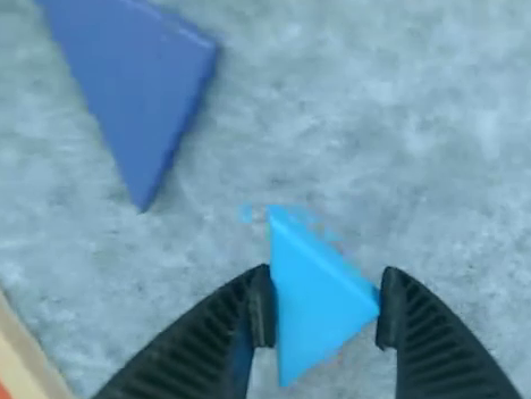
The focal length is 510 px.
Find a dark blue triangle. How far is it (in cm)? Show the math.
Location: (141, 64)
Opposite edges: (72, 75), (184, 21)
Apparent size = √((184 - 72)² + (75 - 21)²) = 124 px
Actual size ≈ 2.8 cm
Depth = focal length × actual size / apparent size = 510 × 2.8 / 124 = 11.5 cm
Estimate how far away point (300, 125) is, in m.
0.13
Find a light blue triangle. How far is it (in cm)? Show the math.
Location: (325, 300)
Opposite edges: (277, 295), (374, 287)
Apparent size = √((374 - 277)² + (295 - 287)²) = 97 px
Actual size ≈ 2.4 cm
Depth = focal length × actual size / apparent size = 510 × 2.4 / 97 = 12.6 cm
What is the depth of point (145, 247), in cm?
14.0
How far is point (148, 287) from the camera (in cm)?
14.4
